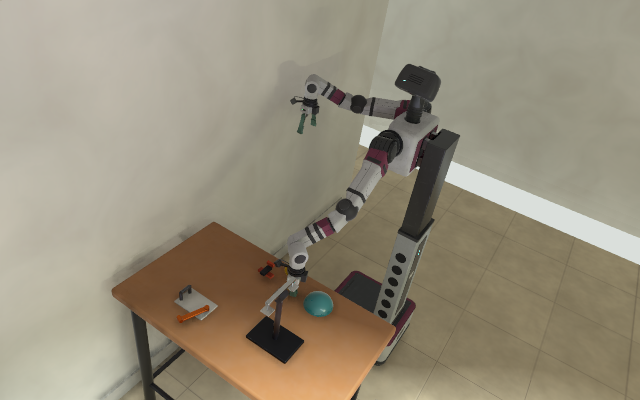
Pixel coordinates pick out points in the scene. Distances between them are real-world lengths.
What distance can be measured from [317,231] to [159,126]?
0.704 m

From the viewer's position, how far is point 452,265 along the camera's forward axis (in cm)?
332.3

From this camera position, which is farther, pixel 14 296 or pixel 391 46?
pixel 391 46

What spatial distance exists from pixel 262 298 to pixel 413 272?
0.886 m

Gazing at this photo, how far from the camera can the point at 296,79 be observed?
7.876 feet

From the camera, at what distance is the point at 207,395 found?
7.568ft

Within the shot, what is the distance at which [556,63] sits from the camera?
3.684 m

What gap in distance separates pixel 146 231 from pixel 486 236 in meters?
2.655

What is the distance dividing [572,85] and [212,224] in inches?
121.80

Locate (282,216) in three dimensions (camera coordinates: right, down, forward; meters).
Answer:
(-0.236, 0.104, 2.941)

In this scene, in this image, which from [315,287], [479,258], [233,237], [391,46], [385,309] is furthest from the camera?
[391,46]

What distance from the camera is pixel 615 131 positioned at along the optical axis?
3666 mm

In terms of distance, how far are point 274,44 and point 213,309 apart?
46.77 inches

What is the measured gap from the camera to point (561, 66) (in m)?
3.674

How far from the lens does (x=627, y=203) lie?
12.624ft

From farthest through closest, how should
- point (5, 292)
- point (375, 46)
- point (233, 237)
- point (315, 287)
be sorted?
point (375, 46) > point (233, 237) > point (315, 287) > point (5, 292)

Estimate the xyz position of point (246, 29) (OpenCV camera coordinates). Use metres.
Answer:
(-0.301, -0.698, 1.916)

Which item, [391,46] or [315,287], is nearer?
[315,287]

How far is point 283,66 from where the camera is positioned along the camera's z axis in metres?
2.253

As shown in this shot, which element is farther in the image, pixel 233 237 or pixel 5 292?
pixel 233 237

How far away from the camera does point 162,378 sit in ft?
7.699

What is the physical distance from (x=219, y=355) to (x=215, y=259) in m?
0.471

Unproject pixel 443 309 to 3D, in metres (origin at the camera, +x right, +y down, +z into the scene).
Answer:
(0.785, 0.696, 2.974)
